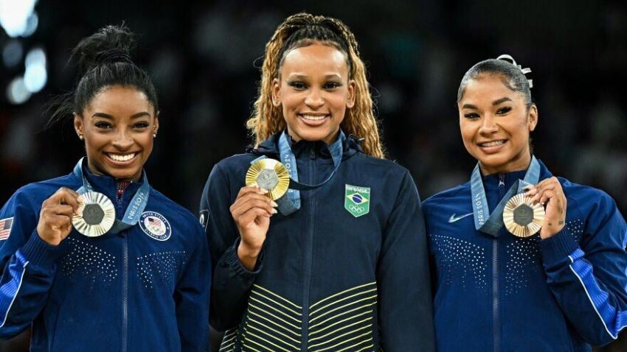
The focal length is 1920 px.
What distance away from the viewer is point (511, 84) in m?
8.12

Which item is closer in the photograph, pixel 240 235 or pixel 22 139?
pixel 240 235

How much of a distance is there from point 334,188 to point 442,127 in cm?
906

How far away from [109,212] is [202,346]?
885 millimetres

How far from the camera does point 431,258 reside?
812cm

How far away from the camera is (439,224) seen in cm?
816

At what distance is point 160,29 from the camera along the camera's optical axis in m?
16.9

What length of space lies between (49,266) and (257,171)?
3.28 ft

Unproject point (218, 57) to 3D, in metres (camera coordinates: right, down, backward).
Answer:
(-0.84, -1.06, -17.06)

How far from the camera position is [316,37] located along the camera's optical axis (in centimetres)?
829

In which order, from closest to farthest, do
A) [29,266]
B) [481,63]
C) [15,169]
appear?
[29,266]
[481,63]
[15,169]

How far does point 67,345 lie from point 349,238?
50.1 inches

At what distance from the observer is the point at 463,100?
8211 mm

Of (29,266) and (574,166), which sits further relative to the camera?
(574,166)

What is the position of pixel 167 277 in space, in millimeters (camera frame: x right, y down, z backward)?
(-581, 405, -7629)

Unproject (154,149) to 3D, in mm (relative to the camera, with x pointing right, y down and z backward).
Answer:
(-1302, -220, -15742)

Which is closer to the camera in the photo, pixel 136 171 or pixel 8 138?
pixel 136 171

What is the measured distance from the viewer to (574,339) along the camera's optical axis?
772 centimetres

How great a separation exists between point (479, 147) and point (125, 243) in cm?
161

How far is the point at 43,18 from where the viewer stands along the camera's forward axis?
1596cm

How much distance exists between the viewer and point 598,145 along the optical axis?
660 inches

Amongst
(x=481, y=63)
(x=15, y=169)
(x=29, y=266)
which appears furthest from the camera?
(x=15, y=169)

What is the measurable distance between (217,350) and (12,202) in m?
7.14
